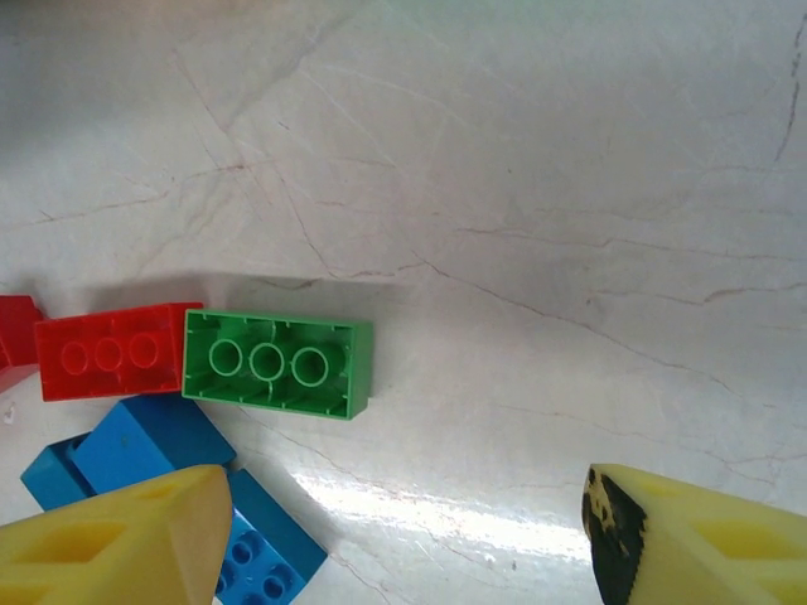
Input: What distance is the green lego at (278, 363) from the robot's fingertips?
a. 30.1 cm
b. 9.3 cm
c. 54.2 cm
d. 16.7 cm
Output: b
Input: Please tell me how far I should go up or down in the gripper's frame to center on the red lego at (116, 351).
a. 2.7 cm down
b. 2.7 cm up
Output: a
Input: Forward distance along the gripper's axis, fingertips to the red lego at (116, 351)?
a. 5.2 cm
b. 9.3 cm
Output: b
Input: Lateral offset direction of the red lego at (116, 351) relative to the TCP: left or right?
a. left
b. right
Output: a
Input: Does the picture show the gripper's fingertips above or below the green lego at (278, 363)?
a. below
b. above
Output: a
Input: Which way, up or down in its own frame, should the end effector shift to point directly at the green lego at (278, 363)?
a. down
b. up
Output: a
